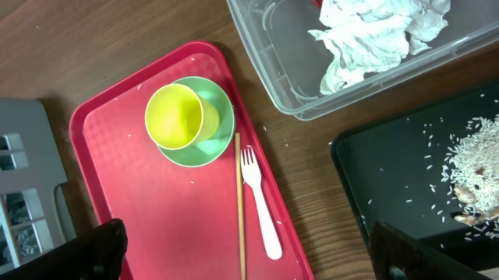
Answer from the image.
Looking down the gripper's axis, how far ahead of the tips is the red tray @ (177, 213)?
23.6 cm
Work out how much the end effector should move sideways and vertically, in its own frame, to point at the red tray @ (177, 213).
11.0 cm left, 19.6 cm down
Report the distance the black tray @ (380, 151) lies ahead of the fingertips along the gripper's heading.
21.5 cm
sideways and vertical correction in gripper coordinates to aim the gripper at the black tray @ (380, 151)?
16.8 cm right, 7.6 cm down
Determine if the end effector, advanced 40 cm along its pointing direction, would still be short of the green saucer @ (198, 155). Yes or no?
no
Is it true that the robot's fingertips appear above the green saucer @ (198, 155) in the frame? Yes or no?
no
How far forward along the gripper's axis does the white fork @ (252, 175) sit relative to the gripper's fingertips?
22.8 cm
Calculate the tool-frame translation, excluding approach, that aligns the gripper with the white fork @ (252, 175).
0.6 cm right, 12.1 cm down
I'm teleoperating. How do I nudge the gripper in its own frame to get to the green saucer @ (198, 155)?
6.7 cm left, 8.9 cm down, 22.7 cm forward
